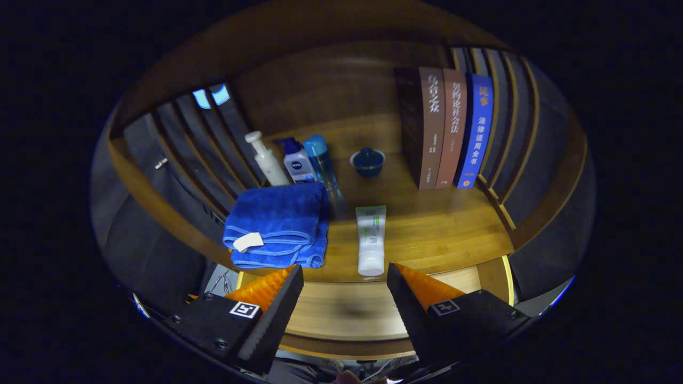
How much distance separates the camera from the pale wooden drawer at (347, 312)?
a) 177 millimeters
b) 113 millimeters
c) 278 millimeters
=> c) 278 millimeters
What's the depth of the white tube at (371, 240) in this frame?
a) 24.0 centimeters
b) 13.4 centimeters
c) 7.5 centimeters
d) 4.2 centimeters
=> a) 24.0 centimeters
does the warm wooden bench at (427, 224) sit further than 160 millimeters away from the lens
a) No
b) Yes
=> b) Yes
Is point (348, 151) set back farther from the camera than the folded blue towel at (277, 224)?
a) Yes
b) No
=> a) Yes
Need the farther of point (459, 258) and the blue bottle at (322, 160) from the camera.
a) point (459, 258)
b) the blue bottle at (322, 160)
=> b) the blue bottle at (322, 160)
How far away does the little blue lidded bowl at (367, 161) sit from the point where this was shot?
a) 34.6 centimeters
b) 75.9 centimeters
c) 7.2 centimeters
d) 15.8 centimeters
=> a) 34.6 centimeters
